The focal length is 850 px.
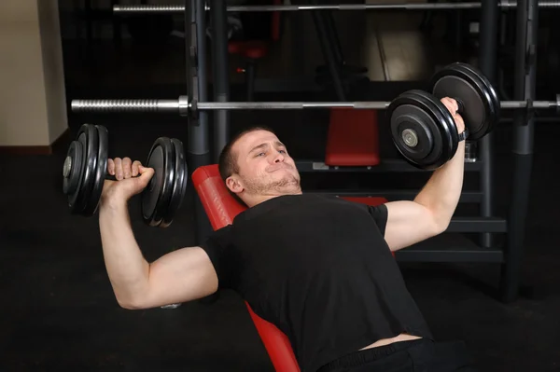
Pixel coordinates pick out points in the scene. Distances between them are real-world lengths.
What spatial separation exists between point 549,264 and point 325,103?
130 cm

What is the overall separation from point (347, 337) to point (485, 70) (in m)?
1.49

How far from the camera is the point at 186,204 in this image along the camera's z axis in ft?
12.8

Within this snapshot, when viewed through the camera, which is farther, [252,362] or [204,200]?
[252,362]

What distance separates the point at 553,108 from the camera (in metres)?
2.38

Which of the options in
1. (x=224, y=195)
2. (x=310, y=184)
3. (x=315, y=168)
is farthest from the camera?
(x=310, y=184)

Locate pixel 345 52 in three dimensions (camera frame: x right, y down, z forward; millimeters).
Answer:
(465, -943, 6000)

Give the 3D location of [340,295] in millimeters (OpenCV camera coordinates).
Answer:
(116, 211, 1644)

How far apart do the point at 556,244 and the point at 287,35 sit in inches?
117

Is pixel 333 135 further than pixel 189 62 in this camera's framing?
Yes

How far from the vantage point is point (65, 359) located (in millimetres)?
2529

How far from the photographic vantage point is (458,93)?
76.5 inches

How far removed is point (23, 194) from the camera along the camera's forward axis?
4.02 metres

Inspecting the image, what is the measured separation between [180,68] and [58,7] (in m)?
1.34

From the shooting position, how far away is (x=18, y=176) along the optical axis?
14.1 feet

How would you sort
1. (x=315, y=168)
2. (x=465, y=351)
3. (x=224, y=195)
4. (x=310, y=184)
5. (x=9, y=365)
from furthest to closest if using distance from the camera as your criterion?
(x=310, y=184)
(x=315, y=168)
(x=9, y=365)
(x=224, y=195)
(x=465, y=351)

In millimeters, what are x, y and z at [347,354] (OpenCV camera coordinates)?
(129, 321, 1614)

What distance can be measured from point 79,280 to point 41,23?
1849 mm

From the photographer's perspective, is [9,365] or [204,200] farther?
[9,365]

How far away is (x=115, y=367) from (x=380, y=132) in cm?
287

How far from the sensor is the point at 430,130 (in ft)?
5.88

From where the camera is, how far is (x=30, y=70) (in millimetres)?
4473

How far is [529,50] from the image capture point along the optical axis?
8.14ft
